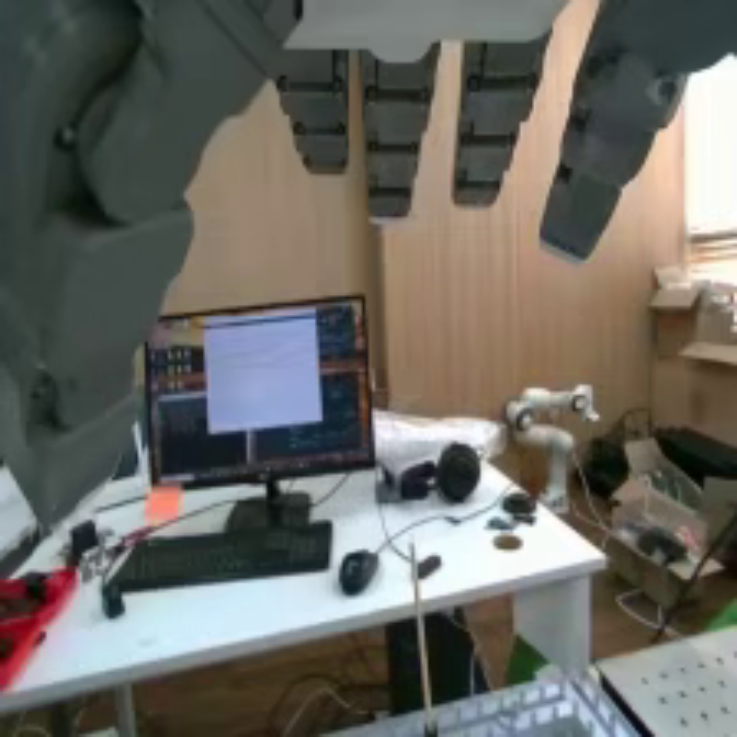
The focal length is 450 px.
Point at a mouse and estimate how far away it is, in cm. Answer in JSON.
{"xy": [360, 570], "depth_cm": 82.0}
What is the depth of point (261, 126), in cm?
260.2
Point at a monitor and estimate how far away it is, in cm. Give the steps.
Location: (251, 396)
Edge pixels: (148, 412), (371, 390)
Span in pixels = sqrt((371 - 148)^2 + (412 - 390)^2) = 224 px
Real span ≈ 53.7 cm
Distance from the camera = focal length * real span / span in pixels = 450 * 53.7 / 224 = 107.9 cm
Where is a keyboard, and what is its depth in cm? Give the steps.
Location: (152, 564)
Edge pixels: (124, 567), (331, 545)
Span in pixels = sqrt((331 - 124)^2 + (567 - 545)^2) = 208 px
Real span ≈ 42.8 cm
Distance from the camera = focal length * real span / span in pixels = 450 * 42.8 / 208 = 92.6 cm
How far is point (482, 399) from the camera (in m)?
2.793
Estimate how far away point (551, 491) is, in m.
2.754
